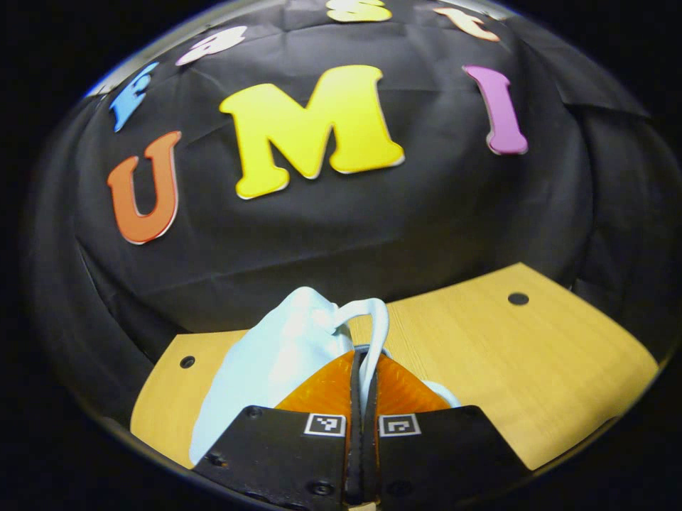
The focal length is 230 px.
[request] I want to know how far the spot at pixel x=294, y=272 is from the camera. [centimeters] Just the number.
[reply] 45.6
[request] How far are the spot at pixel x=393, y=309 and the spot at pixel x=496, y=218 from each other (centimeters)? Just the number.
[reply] 34.6
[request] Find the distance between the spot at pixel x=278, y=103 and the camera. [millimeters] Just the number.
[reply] 330
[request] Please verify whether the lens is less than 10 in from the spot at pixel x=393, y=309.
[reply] no
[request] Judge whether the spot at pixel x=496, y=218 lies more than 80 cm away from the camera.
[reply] no
